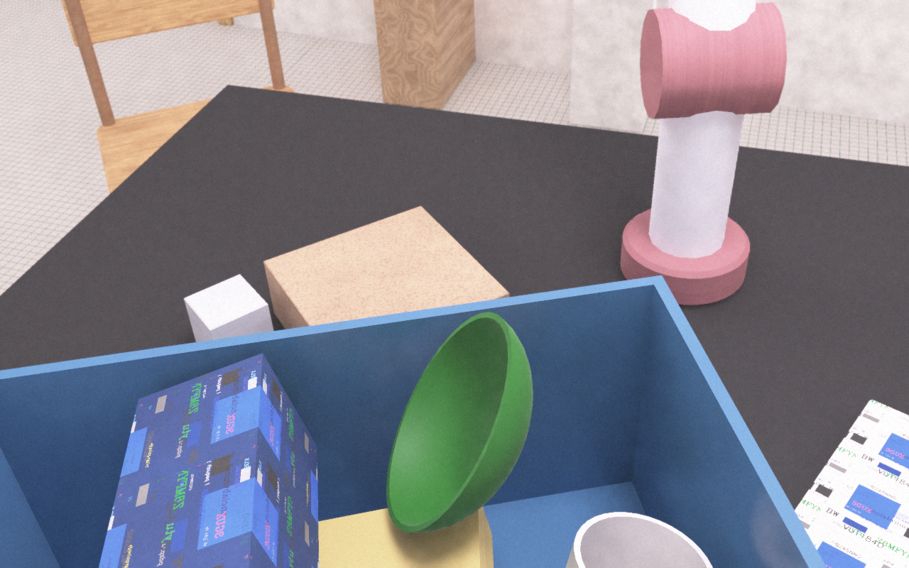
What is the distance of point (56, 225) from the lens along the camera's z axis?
2612mm

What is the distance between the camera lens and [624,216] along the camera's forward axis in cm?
88.1

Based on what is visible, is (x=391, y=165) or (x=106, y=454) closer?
(x=106, y=454)

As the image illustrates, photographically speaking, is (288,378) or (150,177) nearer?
(288,378)

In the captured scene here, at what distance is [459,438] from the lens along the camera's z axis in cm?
50.4

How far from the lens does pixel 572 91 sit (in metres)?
2.85

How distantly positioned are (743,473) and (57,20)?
3858 mm

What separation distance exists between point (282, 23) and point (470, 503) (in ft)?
10.99

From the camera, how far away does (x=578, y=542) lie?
18.09 inches

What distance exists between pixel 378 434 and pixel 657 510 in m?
0.18

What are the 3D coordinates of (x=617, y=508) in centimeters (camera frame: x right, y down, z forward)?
(10.5, 14.5, 62.0)

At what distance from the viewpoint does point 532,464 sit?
60.9 cm

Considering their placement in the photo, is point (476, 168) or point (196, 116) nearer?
point (476, 168)

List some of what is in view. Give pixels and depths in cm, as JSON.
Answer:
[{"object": "cube", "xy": [228, 311], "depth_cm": 72.3}]

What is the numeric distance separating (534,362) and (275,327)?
29.6cm

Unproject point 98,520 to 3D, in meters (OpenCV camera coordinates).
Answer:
(-0.212, 0.141, 0.572)

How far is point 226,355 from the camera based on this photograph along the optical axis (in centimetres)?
51.1

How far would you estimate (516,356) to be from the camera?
435mm
